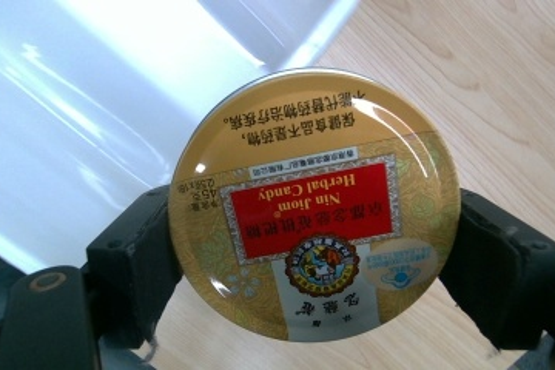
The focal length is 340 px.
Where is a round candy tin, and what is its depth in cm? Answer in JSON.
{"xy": [313, 207], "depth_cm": 7.7}
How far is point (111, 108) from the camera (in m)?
0.241
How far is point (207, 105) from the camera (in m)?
0.245
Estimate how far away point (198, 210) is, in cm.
7.8
